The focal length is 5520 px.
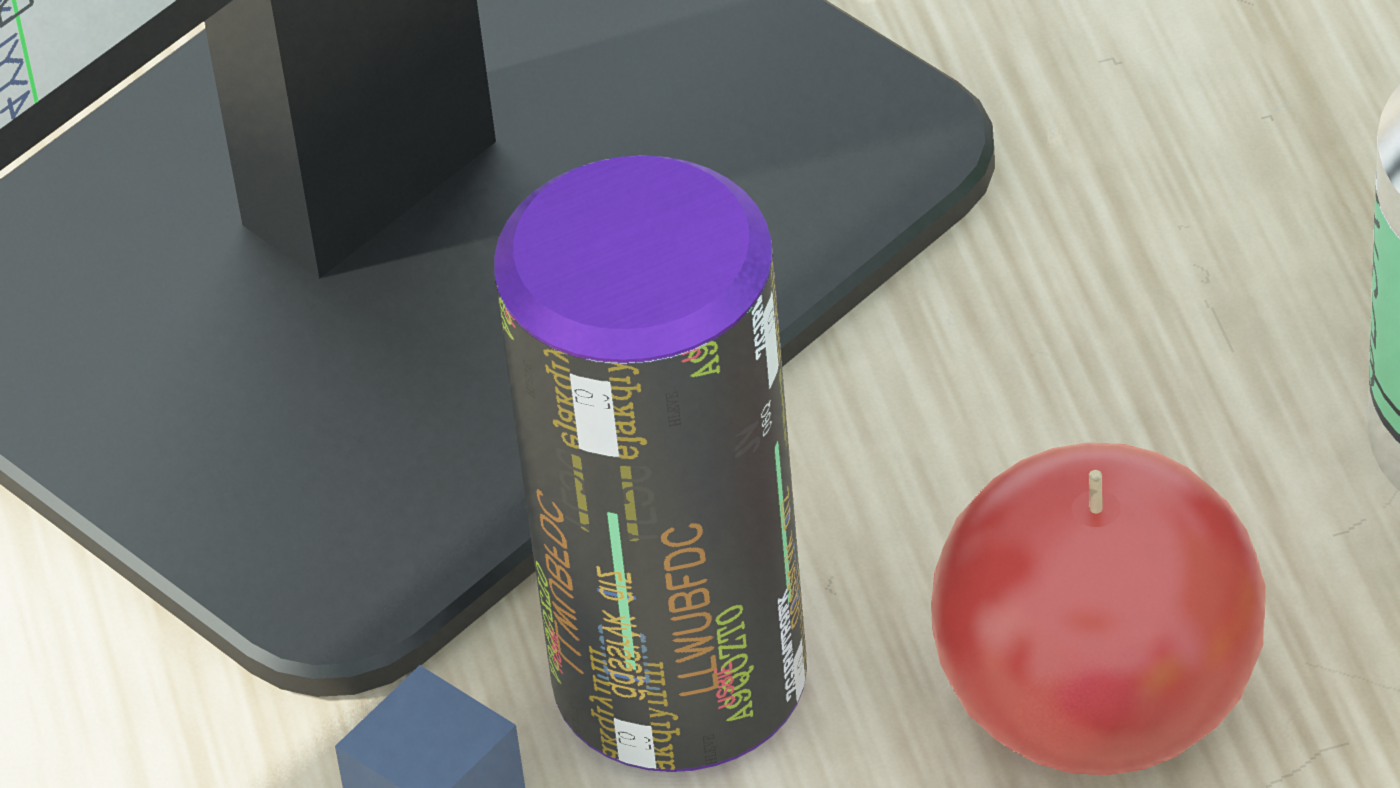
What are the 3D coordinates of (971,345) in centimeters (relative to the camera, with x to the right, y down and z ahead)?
(5.9, -1.1, 120.4)

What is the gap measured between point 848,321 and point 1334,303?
0.106 metres

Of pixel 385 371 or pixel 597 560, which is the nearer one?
pixel 597 560

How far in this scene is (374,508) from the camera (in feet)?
3.841

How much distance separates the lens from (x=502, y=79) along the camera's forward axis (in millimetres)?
1254

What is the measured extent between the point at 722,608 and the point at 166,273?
19.1 cm

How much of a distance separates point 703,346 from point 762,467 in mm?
46

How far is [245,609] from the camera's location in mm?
1155

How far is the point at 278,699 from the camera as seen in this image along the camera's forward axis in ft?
3.776

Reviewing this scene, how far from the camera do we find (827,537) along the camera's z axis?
1170mm

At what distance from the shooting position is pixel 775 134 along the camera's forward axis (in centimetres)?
123.6

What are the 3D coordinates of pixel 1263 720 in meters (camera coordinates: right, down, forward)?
(0.115, 0.067, 1.130)

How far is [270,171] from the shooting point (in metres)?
1.202

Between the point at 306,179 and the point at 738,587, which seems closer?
the point at 738,587

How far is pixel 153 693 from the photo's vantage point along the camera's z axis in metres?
1.154

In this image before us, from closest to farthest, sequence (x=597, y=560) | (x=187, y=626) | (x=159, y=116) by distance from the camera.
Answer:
(x=597, y=560), (x=187, y=626), (x=159, y=116)

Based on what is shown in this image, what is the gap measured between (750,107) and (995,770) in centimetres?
19.0

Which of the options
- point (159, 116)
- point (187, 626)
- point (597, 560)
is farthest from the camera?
point (159, 116)

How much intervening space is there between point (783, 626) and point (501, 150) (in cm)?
17.3

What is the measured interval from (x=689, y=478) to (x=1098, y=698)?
3.71 inches

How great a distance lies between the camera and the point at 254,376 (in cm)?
119.8

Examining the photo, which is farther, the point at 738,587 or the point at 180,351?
the point at 180,351

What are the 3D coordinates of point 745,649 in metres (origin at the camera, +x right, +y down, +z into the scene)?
(0.009, 0.051, 1.104)
